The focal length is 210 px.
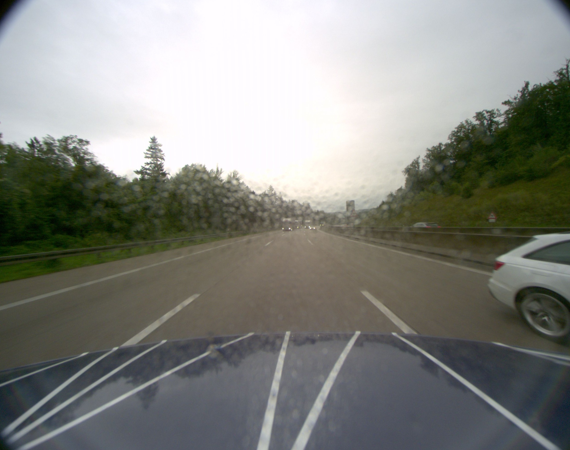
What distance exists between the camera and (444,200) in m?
53.2

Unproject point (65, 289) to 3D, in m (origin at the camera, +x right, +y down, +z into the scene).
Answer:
(-6.50, 1.91, 6.20)

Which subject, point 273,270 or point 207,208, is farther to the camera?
point 207,208

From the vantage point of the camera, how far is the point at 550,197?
26.9m

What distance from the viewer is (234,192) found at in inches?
1880

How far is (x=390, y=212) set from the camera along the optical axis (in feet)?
256

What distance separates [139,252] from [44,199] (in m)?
7.09

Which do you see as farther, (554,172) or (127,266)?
(554,172)

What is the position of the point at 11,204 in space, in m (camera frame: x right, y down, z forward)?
(-14.15, -1.03, 10.98)

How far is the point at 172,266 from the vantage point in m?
9.20

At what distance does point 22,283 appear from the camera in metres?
7.08

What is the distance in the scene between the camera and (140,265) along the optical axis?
9.75 m

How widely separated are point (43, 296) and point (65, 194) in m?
12.6

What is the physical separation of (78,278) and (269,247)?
35.1ft

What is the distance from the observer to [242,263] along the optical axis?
9460 mm

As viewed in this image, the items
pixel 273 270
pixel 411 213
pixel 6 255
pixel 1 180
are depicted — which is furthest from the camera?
pixel 411 213

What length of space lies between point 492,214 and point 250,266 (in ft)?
118

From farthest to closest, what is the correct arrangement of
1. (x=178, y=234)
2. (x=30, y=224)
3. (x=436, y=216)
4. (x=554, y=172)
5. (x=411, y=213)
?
1. (x=411, y=213)
2. (x=436, y=216)
3. (x=554, y=172)
4. (x=178, y=234)
5. (x=30, y=224)

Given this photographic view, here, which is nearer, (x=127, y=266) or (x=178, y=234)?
(x=127, y=266)

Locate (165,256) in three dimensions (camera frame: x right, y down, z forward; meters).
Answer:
(-7.28, 1.94, 12.75)

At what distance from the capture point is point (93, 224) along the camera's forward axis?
52.1 feet

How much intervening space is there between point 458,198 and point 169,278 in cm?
6145

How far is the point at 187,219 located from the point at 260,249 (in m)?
18.6
